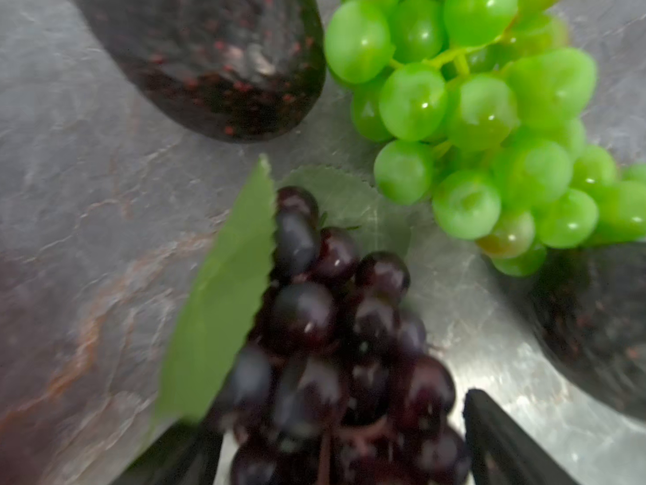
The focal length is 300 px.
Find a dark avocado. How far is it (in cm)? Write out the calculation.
Location: (215, 45)
Endpoints: (114, 59), (324, 59)
Apparent size = 324 - 114 = 210 px
Physical size ≈ 5.3 cm
Distance from the camera = focal length × physical size / apparent size = 300 × 5.3 / 210 = 7.6 cm
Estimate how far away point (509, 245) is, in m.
0.09
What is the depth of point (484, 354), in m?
0.12
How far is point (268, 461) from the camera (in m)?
0.09
